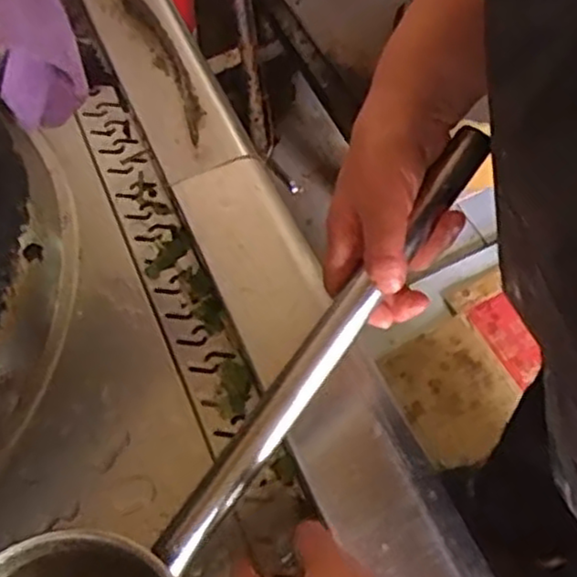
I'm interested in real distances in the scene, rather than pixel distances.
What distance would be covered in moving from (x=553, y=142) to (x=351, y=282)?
0.235 m

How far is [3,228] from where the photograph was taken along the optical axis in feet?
1.881

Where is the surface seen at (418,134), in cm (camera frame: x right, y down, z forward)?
(7.7, -9.1, 41.9)

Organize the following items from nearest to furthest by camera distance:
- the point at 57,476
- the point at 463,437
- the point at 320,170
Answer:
the point at 57,476, the point at 463,437, the point at 320,170

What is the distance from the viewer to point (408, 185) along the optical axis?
418mm

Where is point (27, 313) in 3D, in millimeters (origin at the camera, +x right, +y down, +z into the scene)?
(-201, 19, 555)

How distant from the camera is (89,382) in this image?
1.822 ft

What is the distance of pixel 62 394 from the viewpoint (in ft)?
1.808

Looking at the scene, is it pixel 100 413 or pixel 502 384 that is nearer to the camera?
pixel 100 413

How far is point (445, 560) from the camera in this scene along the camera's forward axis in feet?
1.469

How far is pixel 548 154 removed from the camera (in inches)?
8.64

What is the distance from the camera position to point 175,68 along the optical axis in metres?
0.620

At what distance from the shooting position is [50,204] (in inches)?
26.14

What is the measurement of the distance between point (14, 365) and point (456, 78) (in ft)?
1.229

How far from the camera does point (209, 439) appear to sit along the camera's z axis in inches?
20.97

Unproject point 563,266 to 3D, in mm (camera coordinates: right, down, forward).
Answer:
(86, -7, 225)

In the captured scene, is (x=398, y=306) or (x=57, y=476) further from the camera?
(x=57, y=476)

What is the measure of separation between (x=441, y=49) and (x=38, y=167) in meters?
0.403

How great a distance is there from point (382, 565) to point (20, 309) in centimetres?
31.9

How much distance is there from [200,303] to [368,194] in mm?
205

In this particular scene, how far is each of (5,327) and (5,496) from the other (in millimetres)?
118

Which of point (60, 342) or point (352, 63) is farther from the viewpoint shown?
point (352, 63)

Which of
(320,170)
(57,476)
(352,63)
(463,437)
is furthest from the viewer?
(320,170)
